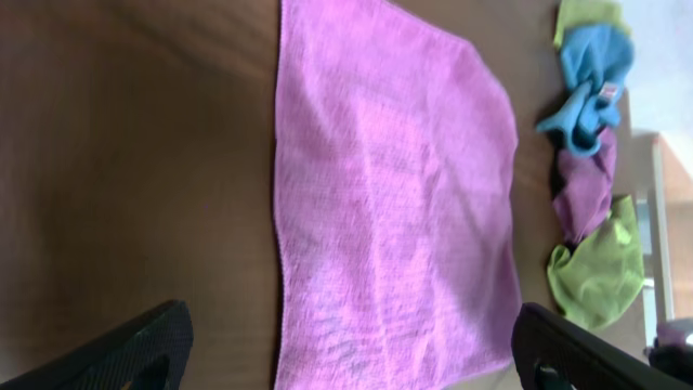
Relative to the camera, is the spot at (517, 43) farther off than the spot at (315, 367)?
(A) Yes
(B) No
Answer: A
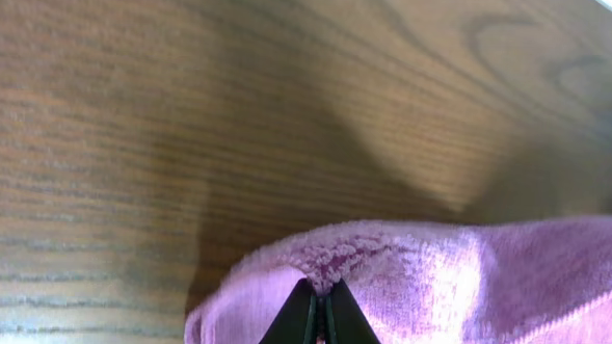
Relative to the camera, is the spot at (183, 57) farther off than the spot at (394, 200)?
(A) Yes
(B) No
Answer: B
